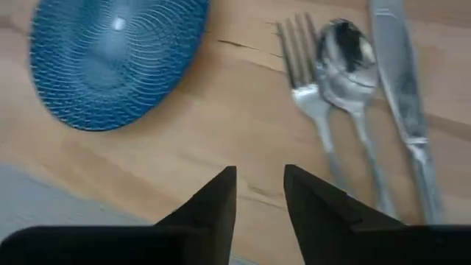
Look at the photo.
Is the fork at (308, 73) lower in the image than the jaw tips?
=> No.
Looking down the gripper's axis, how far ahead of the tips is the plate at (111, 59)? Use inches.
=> 6.0 inches more.
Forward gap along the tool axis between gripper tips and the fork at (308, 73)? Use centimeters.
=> Roughly 8.8 centimeters.
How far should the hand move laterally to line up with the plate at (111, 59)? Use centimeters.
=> Roughly 13.6 centimeters left for the plate at (111, 59).
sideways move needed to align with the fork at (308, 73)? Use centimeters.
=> 4.3 centimeters right, approximately.
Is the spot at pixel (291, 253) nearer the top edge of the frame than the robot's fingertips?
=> No.
